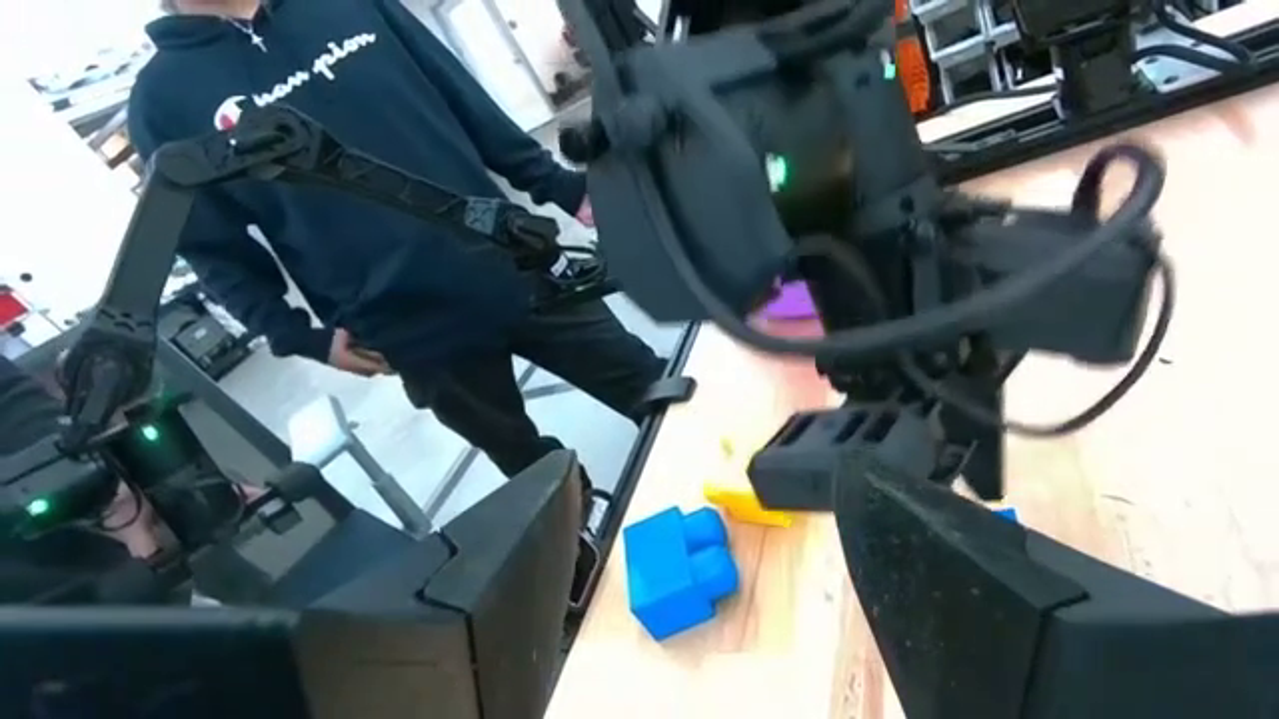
The estimated depth of the small blue brick @ x=682, y=568 from the camera is 352 millimetres.
A grasp on the small blue brick @ x=682, y=568 requires a jaw opening of about 60 millimetres.
